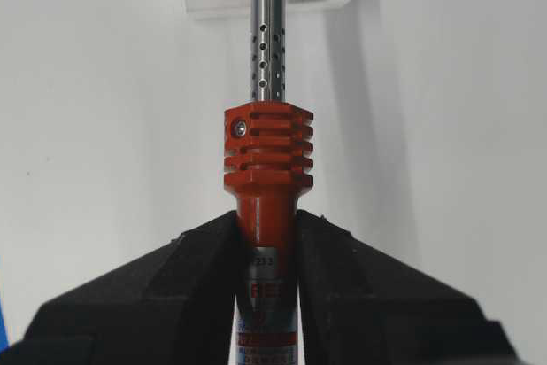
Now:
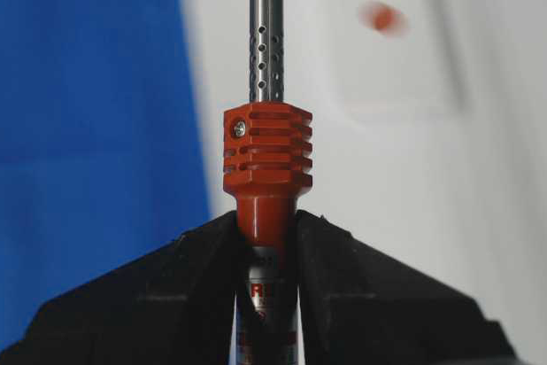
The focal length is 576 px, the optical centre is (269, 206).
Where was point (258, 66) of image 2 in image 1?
moved
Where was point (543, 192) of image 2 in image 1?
[455, 170]
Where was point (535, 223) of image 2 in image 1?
[438, 213]
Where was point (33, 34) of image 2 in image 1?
out of view
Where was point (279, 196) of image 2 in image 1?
moved
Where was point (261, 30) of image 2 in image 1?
moved
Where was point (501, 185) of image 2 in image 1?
[401, 159]
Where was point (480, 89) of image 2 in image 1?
[389, 5]
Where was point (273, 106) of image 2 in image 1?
moved
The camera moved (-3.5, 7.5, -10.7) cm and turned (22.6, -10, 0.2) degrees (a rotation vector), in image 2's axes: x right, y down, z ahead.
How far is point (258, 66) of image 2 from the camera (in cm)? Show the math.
Same point in image 1: it moved, so can't triangulate
Depth ≈ 15.4 cm
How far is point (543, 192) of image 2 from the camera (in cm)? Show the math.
Same point in image 1: (455, 170)
Lens distortion: small
Without the rotation = (455, 170) rotated by (-22.6, 10, -0.2) degrees = (590, 411)
Parallax in y = 411 − 192 = 219 px
Pixels from centre = 411 − 206 = 205 px
Depth = (focal length × move down − pixels from centre × move ahead) / parallax = (576 × 7.5 − 205 × (-10.7)) / 219 = (4320 − (-2193.5)) / 219 = 6513.5 / 219 = 29.7 cm
